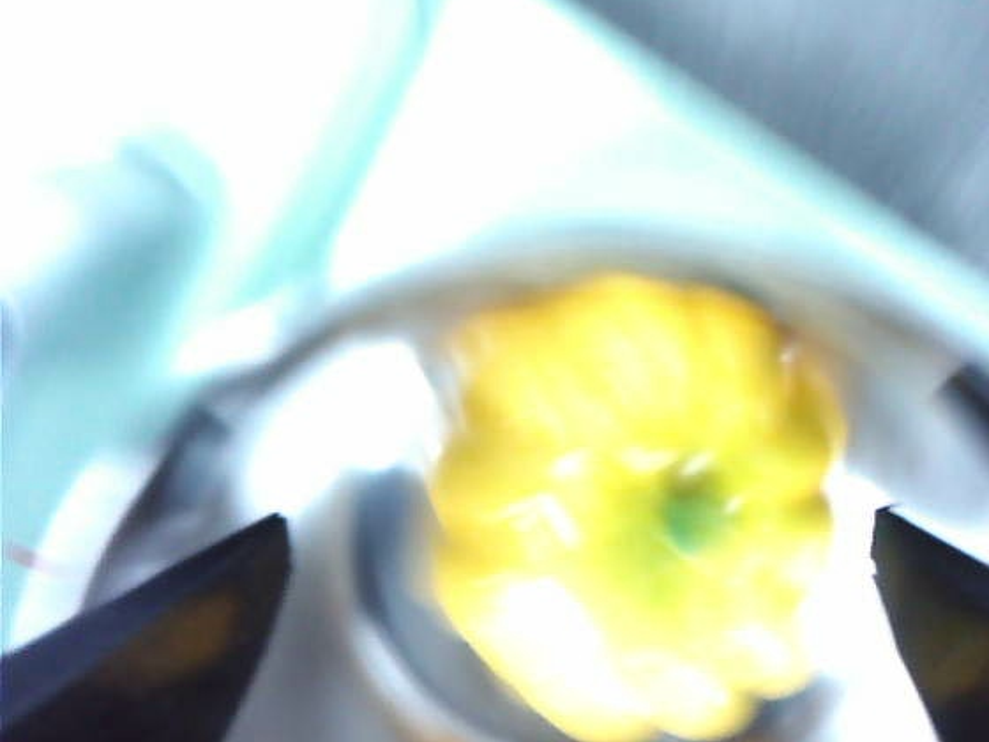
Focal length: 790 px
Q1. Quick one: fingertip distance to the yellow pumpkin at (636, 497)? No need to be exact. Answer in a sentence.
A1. The yellow pumpkin at (636, 497) sits 0.02m from the gripper's fingertips.

